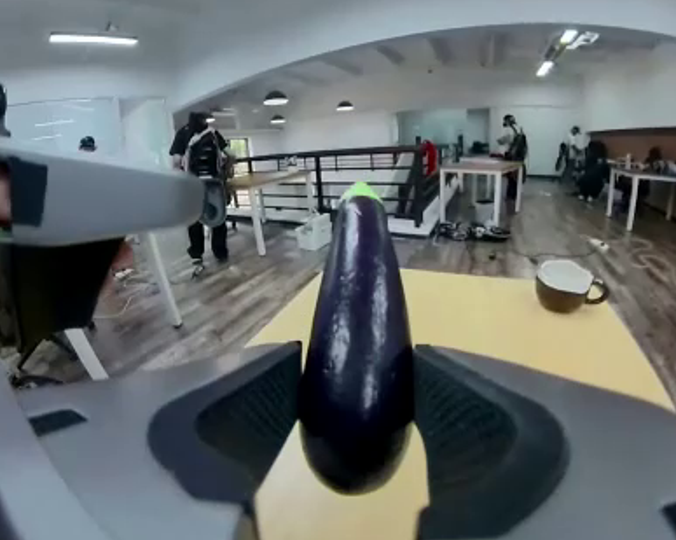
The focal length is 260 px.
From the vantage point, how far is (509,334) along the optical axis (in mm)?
365

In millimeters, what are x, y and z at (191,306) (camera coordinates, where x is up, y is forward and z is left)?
(-317, 1993, 1149)

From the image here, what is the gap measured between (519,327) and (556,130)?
19.259ft

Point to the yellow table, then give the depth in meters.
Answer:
(498,317), 0.405 meters

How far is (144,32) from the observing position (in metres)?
3.001

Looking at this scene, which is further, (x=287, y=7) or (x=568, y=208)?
(x=568, y=208)

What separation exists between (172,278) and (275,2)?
3627 millimetres

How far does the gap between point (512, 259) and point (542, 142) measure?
391.3 centimetres

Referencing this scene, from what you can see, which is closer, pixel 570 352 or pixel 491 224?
pixel 570 352

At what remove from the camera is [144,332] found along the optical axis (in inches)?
65.01

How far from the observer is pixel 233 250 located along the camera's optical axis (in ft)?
10.011

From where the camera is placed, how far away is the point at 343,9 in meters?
2.056

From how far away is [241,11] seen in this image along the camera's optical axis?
2.602 meters

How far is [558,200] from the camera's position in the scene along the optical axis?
12.417 feet

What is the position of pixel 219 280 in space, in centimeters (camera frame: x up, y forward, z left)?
(-12.2, 241.0, 110.6)

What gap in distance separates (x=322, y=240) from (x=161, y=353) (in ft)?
6.017

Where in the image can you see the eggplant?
[357,325]

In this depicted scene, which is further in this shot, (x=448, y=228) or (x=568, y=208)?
(x=568, y=208)

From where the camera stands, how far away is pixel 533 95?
11.839 ft
